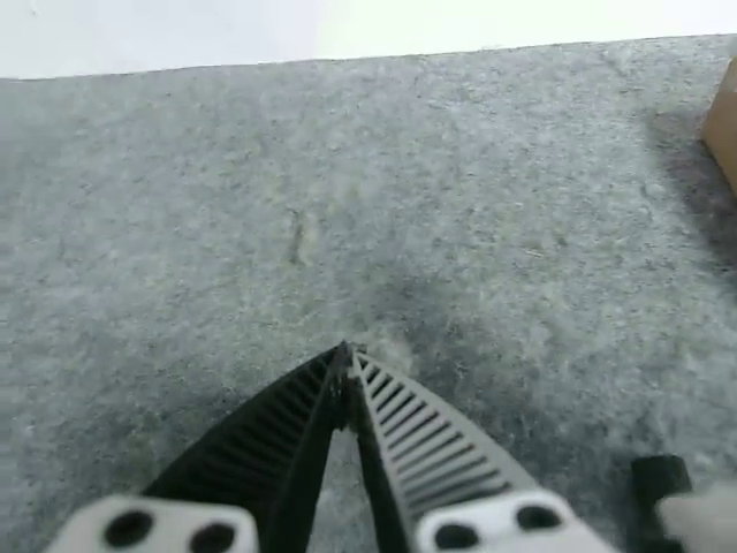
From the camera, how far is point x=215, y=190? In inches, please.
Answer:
12.5
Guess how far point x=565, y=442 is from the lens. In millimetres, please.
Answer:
200
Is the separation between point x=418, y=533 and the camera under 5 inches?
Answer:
Yep
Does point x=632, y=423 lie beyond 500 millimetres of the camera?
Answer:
Nope
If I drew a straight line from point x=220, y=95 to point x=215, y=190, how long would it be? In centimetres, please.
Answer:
10.9
